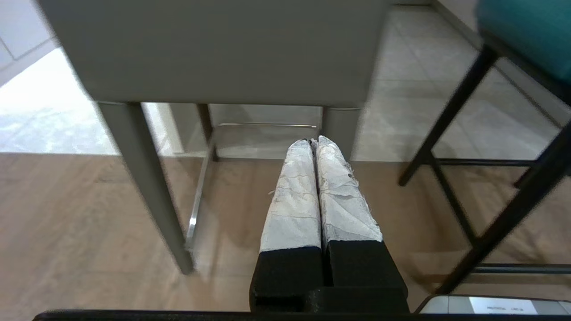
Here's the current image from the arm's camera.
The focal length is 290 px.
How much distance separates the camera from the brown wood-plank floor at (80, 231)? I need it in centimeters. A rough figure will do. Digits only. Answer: 85
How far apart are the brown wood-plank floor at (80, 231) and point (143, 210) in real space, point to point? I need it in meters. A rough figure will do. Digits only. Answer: 0.18
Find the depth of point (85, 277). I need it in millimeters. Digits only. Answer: 751
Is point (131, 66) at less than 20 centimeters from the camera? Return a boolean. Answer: False
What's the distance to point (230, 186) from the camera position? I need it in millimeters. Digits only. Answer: 970
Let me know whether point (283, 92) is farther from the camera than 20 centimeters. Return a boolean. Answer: True
